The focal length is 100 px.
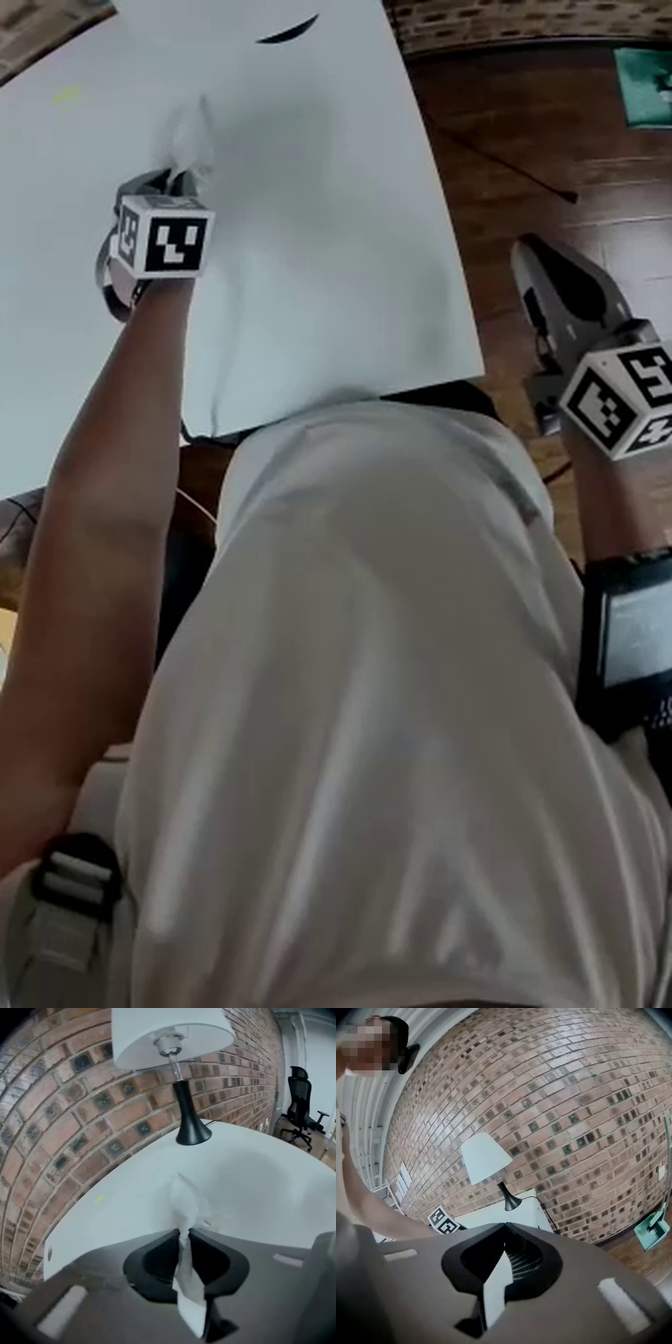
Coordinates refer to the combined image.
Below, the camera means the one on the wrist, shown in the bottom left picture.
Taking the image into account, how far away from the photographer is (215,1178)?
5.65 inches

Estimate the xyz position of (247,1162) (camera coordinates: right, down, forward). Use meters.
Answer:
(0.135, -0.024, 0.137)

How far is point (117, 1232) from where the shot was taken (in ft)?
0.468

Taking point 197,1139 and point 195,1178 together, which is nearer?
point 195,1178

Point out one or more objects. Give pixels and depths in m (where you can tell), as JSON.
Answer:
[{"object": "rough brick wall", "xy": [53, 1120]}, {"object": "table", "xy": [275, 1186]}, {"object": "tissue", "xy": [183, 1205], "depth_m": 0.136}, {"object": "lamp", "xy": [174, 1048]}]

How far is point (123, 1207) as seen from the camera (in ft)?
0.566

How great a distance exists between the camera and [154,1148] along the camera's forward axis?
0.277m

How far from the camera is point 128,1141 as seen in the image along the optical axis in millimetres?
278

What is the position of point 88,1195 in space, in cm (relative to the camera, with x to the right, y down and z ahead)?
(-23.1, 5.6, 25.0)

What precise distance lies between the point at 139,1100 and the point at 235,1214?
330mm

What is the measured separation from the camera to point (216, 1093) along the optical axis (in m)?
0.331

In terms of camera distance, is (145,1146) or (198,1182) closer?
(198,1182)

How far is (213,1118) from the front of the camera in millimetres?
391

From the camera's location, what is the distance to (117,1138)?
258 mm

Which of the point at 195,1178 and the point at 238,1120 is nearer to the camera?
the point at 195,1178

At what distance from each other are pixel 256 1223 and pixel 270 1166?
10.4cm

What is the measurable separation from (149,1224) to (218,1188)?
112 mm

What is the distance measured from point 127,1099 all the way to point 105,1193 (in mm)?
245
